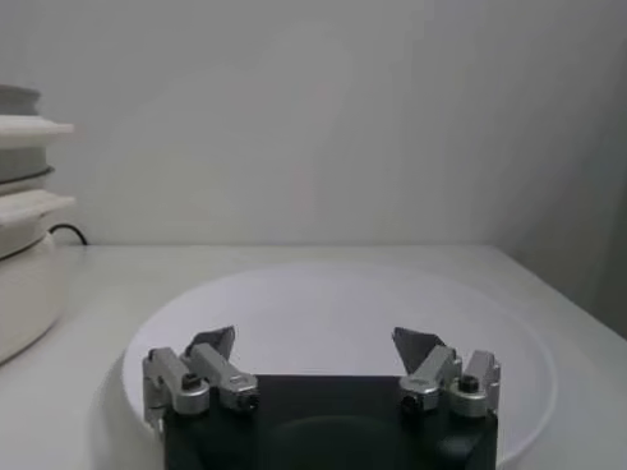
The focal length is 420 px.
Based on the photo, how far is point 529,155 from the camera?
62.7 cm

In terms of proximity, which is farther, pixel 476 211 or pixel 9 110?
pixel 476 211

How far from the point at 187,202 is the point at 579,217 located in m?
0.61

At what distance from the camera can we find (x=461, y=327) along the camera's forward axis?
15.38 inches

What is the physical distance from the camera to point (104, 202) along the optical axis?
2.127ft

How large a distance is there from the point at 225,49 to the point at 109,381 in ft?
1.52

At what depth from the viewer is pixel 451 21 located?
1.889 ft

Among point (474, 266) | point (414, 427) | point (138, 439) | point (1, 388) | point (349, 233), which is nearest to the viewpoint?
point (414, 427)

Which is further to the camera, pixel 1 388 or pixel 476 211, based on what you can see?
pixel 476 211

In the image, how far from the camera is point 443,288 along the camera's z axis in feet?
1.45

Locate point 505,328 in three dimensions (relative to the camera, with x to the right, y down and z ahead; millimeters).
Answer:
(163, 80, 361)

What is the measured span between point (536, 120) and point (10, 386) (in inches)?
27.30

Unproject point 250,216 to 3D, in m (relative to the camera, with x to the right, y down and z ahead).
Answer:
(-0.099, -0.029, 0.652)

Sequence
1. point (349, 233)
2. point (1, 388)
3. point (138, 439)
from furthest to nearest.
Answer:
point (349, 233), point (1, 388), point (138, 439)

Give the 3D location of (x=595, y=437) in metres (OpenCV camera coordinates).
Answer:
(0.179, 0.129, 0.271)

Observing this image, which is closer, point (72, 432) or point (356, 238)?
point (72, 432)

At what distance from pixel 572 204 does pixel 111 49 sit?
72.5cm

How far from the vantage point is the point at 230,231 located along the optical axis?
65.9 cm

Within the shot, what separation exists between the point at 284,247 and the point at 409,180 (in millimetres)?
217

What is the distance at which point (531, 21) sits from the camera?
577mm

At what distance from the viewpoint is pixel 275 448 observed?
0.411 ft

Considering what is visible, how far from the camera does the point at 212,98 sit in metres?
0.61

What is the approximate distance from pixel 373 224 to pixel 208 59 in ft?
1.13
